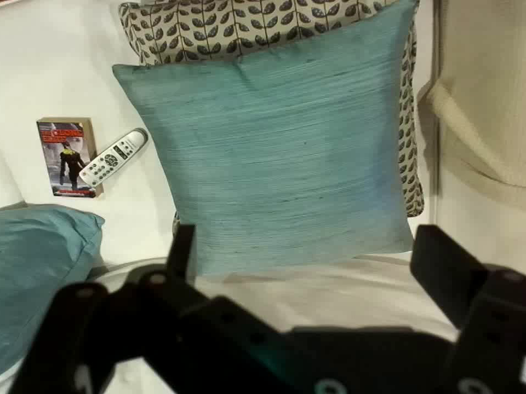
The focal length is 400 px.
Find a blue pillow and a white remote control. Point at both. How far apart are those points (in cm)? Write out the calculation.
Blue pillow: at (271, 122), depth ~ 49.9 cm
White remote control: at (123, 149), depth ~ 83.2 cm
Offset in the image plane ~ 27.0 cm
Depth offset = 83.2 - 49.9 = 33.3 cm
Distance = sqrt(offset in the image plane**2 + depth offset**2) = sqrt(27.0**2 + 33.3**2) = 42.9 cm
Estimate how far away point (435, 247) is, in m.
0.142
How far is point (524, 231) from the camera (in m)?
0.620
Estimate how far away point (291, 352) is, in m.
0.078
